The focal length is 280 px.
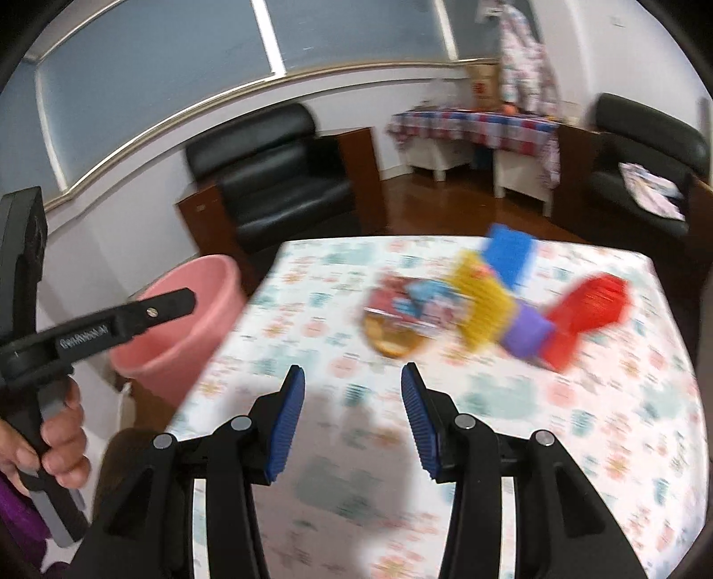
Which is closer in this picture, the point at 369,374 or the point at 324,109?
the point at 369,374

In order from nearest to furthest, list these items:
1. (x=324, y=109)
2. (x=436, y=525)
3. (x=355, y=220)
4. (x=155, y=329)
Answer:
(x=436, y=525), (x=155, y=329), (x=355, y=220), (x=324, y=109)

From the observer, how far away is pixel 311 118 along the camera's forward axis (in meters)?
1.360

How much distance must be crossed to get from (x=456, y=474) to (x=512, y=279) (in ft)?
0.772

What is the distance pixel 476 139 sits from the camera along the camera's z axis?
4.241 ft

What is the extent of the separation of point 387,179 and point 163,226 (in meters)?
1.710

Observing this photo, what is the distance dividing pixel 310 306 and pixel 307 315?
0.042ft

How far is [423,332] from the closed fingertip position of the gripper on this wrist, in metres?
0.081

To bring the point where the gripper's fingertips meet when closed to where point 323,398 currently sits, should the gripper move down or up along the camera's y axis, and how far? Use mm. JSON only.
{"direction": "down", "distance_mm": 42}

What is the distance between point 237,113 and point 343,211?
0.990 metres

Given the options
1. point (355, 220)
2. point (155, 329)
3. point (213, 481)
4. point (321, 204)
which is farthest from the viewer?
point (355, 220)

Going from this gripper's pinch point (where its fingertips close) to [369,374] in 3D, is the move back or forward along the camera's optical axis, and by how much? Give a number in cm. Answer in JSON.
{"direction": "forward", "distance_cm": 9.2}

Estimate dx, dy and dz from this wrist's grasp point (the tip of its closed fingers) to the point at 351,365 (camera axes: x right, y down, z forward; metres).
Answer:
(-0.004, 0.018, 0.102)

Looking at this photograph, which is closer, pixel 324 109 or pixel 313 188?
pixel 313 188

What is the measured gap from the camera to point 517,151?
1.113 meters

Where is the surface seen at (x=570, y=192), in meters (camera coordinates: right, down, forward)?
(1.023, -0.523, 0.929)

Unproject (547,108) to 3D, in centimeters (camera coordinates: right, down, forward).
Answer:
(121.6, -123.1, 108.0)

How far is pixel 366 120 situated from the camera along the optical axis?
169.9cm

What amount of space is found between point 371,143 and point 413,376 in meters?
1.228

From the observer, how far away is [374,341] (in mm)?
233

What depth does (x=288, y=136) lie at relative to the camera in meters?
1.352

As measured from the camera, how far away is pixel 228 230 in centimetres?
100.3

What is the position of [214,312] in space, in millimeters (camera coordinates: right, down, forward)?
(-152, 11, 268)

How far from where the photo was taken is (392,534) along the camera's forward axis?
0.122 m

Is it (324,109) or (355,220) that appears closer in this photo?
(355,220)

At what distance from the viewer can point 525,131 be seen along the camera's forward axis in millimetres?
986

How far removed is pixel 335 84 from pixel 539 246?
184.3 centimetres
